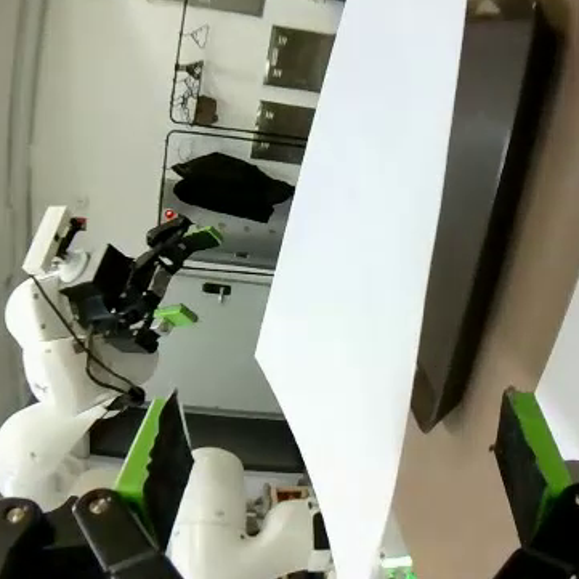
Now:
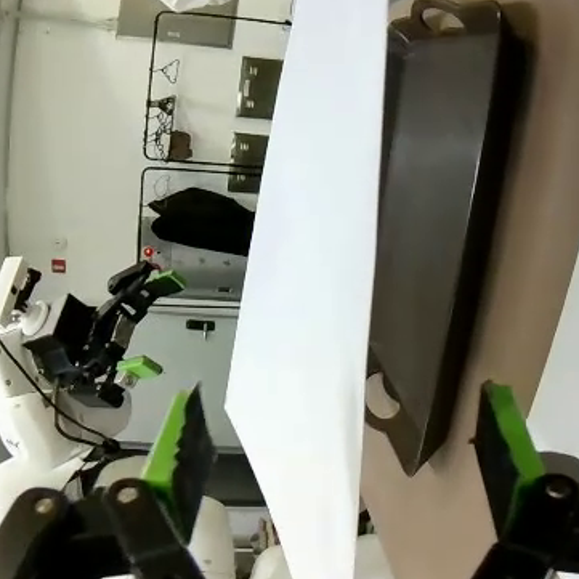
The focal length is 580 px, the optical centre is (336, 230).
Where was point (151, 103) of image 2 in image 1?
[179, 67]
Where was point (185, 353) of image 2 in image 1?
[205, 313]
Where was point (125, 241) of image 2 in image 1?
[147, 202]
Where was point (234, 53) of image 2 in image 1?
[264, 22]
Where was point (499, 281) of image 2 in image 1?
[519, 254]
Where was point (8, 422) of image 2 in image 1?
[38, 367]
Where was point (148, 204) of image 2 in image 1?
[171, 167]
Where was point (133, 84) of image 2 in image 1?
[162, 47]
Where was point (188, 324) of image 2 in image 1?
[204, 287]
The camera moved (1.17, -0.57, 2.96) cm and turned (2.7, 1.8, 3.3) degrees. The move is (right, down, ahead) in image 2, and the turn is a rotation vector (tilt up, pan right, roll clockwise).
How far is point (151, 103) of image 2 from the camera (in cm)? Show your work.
Same point in image 1: (179, 67)
Lens distortion: too large to triangulate
Estimated depth ≈ 394.4 cm
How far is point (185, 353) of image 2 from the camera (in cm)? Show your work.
Same point in image 1: (205, 313)
Lens distortion: too large to triangulate
Estimated depth ≈ 460.9 cm
